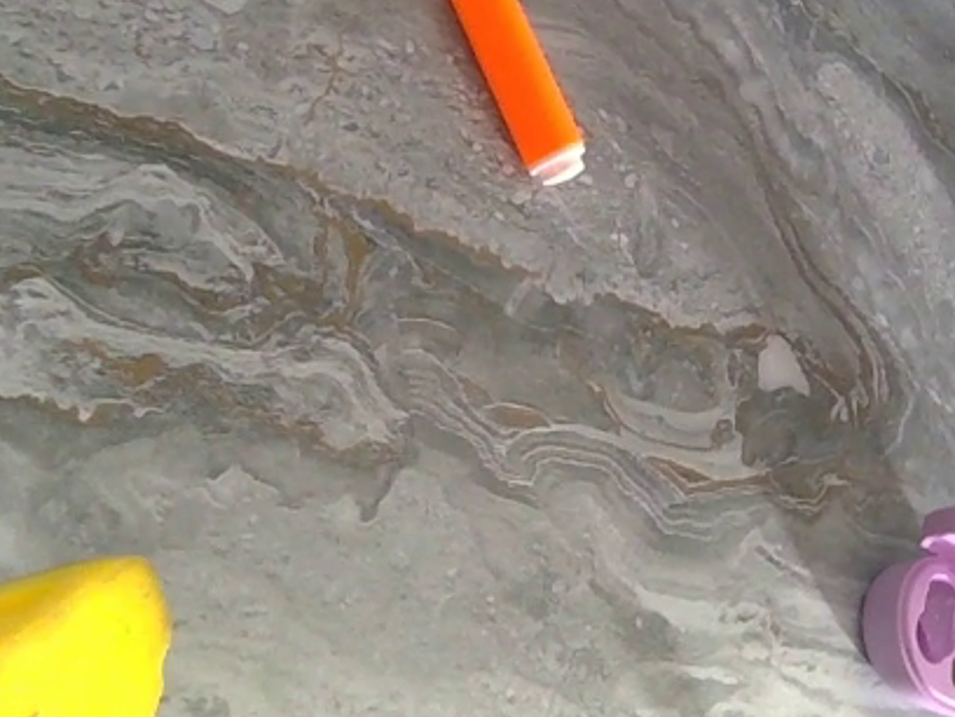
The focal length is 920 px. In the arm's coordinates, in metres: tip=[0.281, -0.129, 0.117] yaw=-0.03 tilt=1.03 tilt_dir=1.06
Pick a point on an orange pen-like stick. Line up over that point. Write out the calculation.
Orange pen-like stick: at (534, 108)
Going straight down, the gripper lands at: (273, 625)
Offset right in the picture ≈ 0.042 m
Offset up in the picture ≈ 0.120 m
Picture right, in the arm's axes = (cos(yaw), sin(yaw)) = (cos(-0.03), sin(-0.03)) = (1.000, -0.030)
Picture up, in the arm's axes = (-sin(yaw), cos(yaw)) = (0.030, 1.000)
Move = offset right × picture right + offset up × picture up = 0.042 × (1.000, -0.030) + 0.120 × (0.030, 1.000) = (0.046, 0.119) m
Goal = tip + move = (0.281, -0.129) + (0.046, 0.119) = (0.327, -0.010) m
Distance to move = √(0.046² + 0.119²) = 0.128 m
Already lined up (within 0.02 m)? 0.128 ≥ 0.02, so no
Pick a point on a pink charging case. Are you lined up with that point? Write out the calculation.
Pink charging case: at (939, 624)
Going straight down, the gripper lands at: (273, 625)
Offset right in the picture ≈ 0.187 m
Offset up in the picture ≈ 0.004 m
Picture right, in the arm's axes = (cos(yaw), sin(yaw)) = (cos(-0.03), sin(-0.03)) = (1.000, -0.030)
Picture up, in the arm's axes = (-sin(yaw), cos(yaw)) = (0.030, 1.000)
Move = offset right × picture right + offset up × picture up = 0.187 × (1.000, -0.030) + 0.004 × (0.030, 1.000) = (0.187, -0.002) m
Goal = tip + move = (0.281, -0.129) + (0.187, -0.002) = (0.468, -0.131) m
Distance to move = √(0.187² + (-0.002)²) = 0.187 m
Lined up (within 0.02 m)? 0.187 ≥ 0.02, so no
